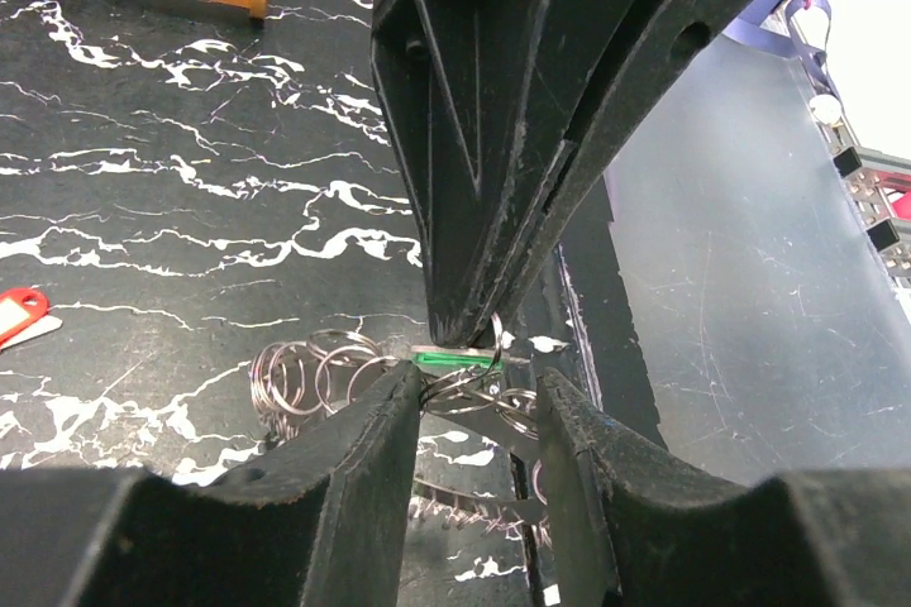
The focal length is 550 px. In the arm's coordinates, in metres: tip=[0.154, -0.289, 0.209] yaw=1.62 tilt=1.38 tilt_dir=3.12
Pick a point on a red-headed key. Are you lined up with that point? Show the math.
Red-headed key: at (0, 319)
Going straight down, the gripper lands at: (476, 373)
Offset right in the picture ≈ -0.185 m
Offset up in the picture ≈ 0.069 m
Picture right, in the arm's axes = (cos(yaw), sin(yaw)) = (cos(1.62), sin(1.62)) = (-0.049, 0.999)
Picture up, in the arm's axes = (-sin(yaw), cos(yaw)) = (-0.999, -0.049)
Move = offset right · picture right + offset up · picture up = -0.185 · (-0.049, 0.999) + 0.069 · (-0.999, -0.049) = (-0.060, -0.188) m
New position = tip + move = (0.154, -0.289) + (-0.060, -0.188) = (0.094, -0.477) m
Distance to move = √((-0.060)² + (-0.188)²) = 0.197 m
Lined up (within 0.02 m)? 0.197 ≥ 0.02, so no
